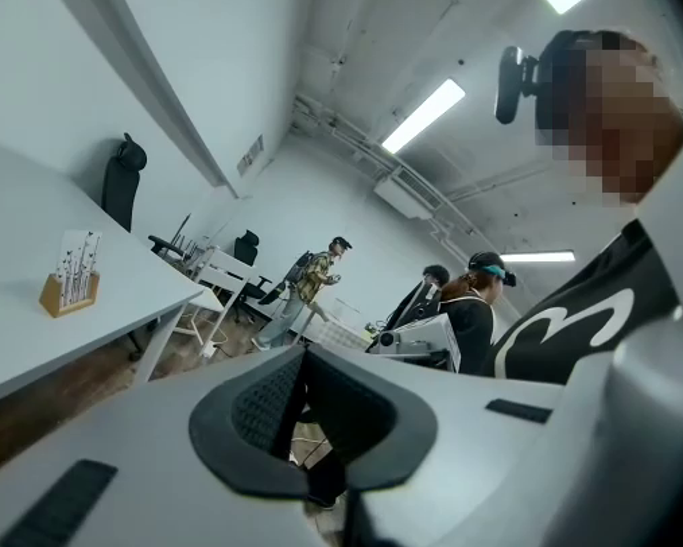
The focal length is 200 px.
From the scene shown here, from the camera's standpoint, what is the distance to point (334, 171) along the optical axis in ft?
9.685

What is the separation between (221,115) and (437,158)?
8.360 ft

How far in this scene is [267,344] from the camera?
80.96 inches

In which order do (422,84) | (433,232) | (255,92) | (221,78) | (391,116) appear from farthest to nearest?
(433,232) > (391,116) > (422,84) > (255,92) > (221,78)

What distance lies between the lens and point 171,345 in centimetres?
110.2

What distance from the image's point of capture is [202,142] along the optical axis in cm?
110.0

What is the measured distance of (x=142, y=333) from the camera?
938mm

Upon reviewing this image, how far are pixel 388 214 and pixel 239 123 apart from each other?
2.561 meters

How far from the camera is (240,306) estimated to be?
2.583 meters

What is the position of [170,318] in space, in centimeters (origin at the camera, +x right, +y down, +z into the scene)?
(-59.0, 17.6, 56.0)

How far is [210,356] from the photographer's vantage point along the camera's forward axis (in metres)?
1.320

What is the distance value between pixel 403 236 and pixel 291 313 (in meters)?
2.279

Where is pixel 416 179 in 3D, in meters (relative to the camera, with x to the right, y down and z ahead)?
(1.048, -1.231, 2.550)

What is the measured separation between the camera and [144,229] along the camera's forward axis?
117.3 cm

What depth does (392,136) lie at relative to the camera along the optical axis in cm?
184.3

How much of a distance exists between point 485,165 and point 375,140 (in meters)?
1.391

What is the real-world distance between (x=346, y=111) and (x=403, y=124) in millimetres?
937

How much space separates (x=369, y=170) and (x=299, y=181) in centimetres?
115.2

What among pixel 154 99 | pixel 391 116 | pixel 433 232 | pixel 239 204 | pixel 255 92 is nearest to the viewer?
pixel 154 99

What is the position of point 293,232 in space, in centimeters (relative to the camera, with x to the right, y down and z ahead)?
(-69.8, -59.8, 284.9)

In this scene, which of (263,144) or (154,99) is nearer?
(154,99)

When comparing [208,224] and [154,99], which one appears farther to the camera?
[208,224]

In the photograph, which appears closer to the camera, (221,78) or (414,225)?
(221,78)
